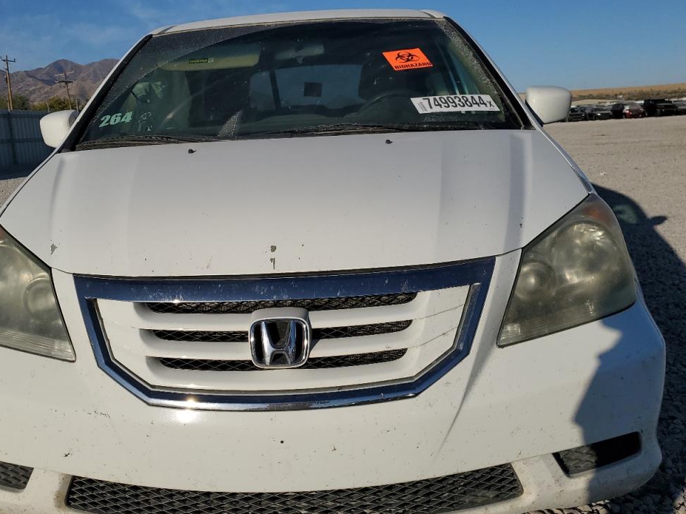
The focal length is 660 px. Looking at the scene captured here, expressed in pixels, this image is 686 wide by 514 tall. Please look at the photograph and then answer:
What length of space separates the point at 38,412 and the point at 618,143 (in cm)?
2141

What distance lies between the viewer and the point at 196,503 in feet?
5.27

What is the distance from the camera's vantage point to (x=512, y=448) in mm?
1576

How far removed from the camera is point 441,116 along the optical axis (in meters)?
2.40

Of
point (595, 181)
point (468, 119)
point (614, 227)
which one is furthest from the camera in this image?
point (595, 181)

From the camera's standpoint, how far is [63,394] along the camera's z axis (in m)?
1.55

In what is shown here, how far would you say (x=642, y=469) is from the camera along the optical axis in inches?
67.0

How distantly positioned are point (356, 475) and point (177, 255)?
680 millimetres

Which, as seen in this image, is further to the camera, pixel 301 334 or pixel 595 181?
pixel 595 181

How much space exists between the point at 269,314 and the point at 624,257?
97 centimetres

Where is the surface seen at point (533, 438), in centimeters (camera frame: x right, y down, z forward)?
(45, 43, 159)

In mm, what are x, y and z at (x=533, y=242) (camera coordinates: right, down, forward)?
(483, -38, 1700)

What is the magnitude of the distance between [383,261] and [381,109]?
108 centimetres

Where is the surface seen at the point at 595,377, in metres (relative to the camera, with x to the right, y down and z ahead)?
(0.60, 0.29, 1.60)

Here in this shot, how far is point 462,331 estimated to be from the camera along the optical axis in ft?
5.16

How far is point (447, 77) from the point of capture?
2.78m

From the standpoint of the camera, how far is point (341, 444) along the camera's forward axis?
1491mm

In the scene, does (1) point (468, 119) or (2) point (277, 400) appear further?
(1) point (468, 119)

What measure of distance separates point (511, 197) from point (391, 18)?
1.55m

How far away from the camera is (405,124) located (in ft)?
7.77

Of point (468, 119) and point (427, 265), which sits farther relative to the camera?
point (468, 119)

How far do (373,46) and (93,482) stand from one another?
2071mm

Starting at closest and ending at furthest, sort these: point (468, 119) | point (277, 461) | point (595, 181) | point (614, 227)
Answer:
point (277, 461), point (614, 227), point (468, 119), point (595, 181)
